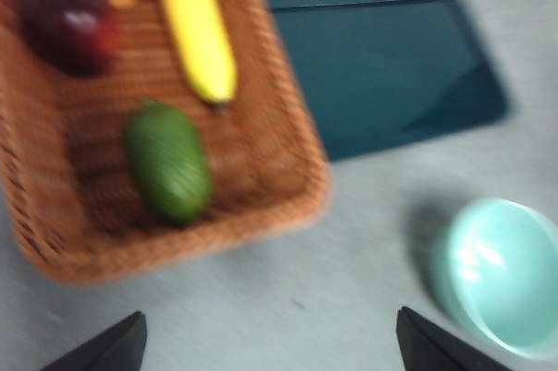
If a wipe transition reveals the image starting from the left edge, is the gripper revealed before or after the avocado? After
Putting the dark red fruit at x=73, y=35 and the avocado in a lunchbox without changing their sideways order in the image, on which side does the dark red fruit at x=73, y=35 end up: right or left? Left
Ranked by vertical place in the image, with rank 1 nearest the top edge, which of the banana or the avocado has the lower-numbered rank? The banana
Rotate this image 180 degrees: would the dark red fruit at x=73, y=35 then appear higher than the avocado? No
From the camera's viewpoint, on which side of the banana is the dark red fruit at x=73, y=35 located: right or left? Left
